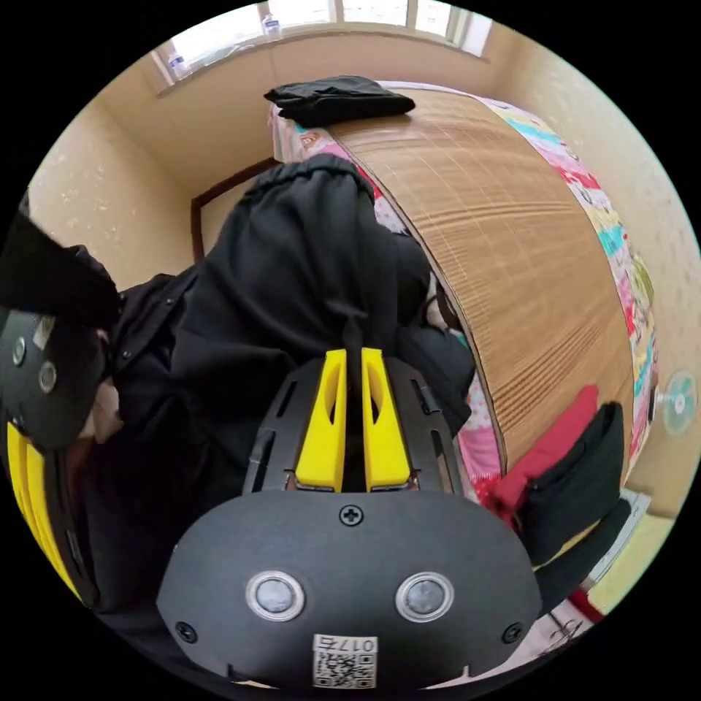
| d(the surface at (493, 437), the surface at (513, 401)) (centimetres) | 7.8 |
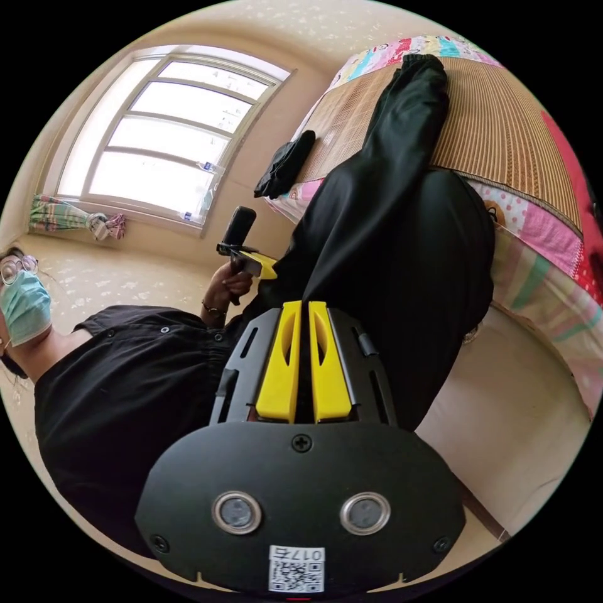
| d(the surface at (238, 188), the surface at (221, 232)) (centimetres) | 43.4 |
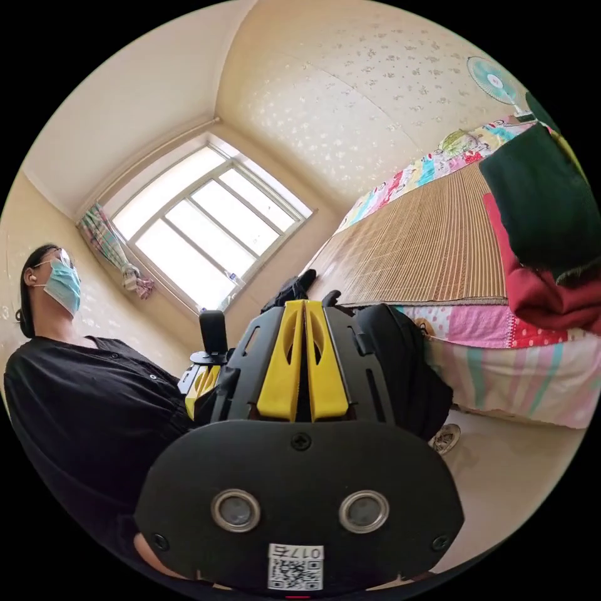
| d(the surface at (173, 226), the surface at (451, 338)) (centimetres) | 260.6 |
